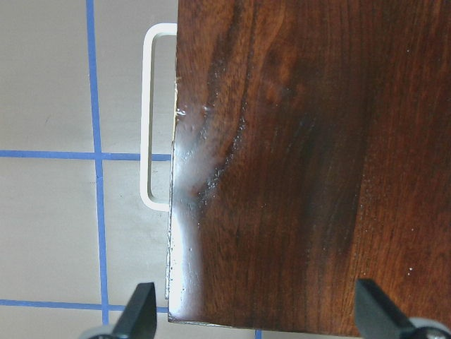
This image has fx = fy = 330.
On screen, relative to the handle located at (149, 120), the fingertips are lower.
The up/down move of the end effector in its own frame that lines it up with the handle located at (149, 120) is 9 cm up.
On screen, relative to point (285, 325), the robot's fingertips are higher.
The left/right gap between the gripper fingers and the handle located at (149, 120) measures 8 cm to the left.
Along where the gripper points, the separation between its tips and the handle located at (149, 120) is 15 cm.
